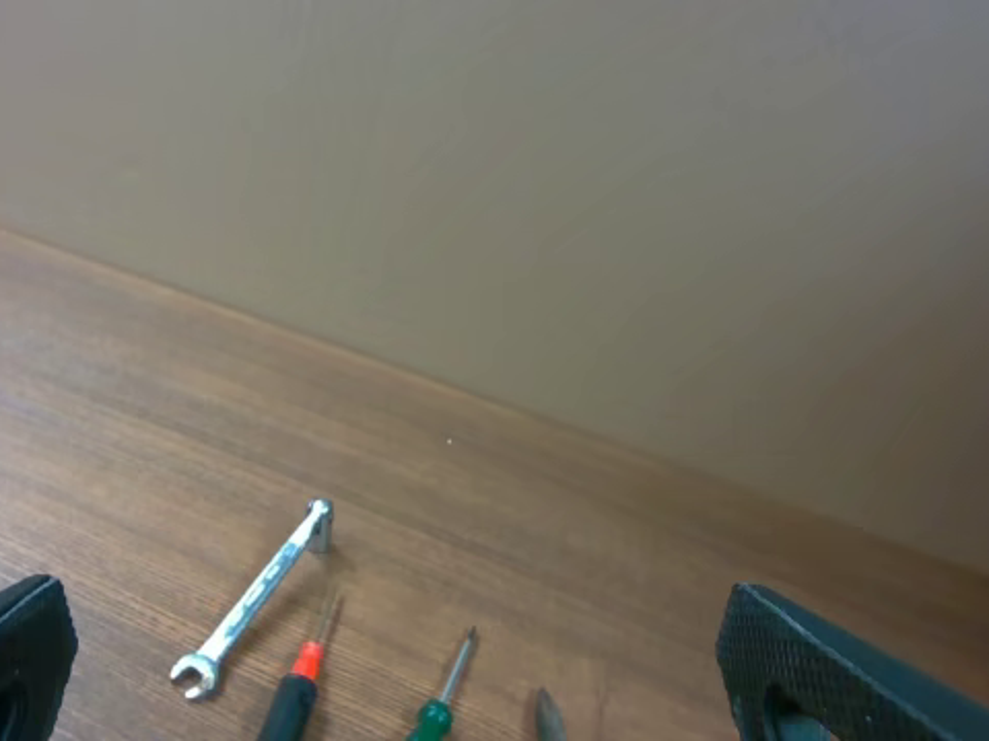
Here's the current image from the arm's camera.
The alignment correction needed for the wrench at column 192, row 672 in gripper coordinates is 9.2 cm left and 17.6 cm down.
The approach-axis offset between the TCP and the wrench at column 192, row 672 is 14.2 cm.
